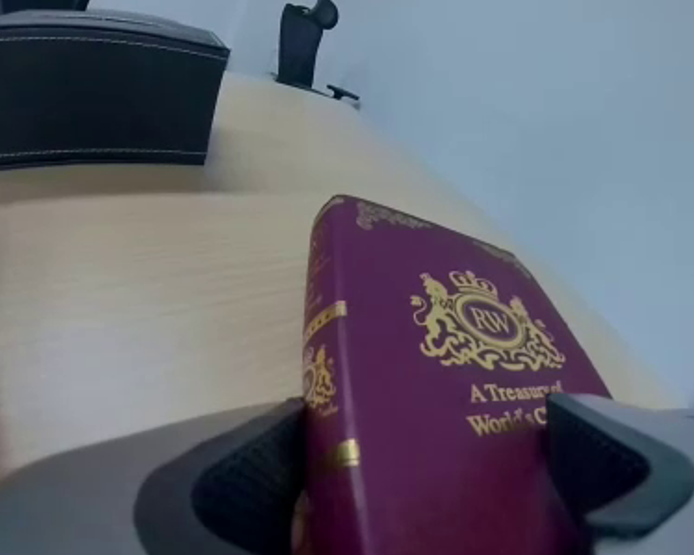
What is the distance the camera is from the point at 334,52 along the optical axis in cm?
190.4

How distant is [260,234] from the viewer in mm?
191

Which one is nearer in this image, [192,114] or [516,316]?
[516,316]

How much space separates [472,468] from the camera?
0.208ft

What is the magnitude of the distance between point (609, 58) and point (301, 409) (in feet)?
4.835

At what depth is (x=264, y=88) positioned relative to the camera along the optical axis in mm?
504

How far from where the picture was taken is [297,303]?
0.524 feet

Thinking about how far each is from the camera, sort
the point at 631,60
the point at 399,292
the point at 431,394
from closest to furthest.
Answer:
1. the point at 431,394
2. the point at 399,292
3. the point at 631,60

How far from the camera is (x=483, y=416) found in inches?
2.99

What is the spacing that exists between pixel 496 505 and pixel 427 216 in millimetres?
303

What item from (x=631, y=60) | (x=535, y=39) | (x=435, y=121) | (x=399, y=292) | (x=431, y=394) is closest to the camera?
(x=431, y=394)

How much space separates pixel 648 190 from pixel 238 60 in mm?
2803

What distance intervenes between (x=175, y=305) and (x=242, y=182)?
0.132 m

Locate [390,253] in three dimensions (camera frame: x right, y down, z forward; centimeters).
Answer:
(1.7, -1.0, 11.0)

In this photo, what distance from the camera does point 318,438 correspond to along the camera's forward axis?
0.069 metres

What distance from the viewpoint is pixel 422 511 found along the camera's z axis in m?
0.054

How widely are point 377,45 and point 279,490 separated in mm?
2226

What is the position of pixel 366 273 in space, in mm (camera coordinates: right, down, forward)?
(7, -1, 101)

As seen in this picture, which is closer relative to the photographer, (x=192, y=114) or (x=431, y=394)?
(x=431, y=394)

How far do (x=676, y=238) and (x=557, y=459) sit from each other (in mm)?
1246

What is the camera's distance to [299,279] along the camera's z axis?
6.84 inches

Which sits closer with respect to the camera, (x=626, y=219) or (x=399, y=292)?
(x=399, y=292)

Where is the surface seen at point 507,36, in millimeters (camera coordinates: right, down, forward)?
(695, -1185, 919)
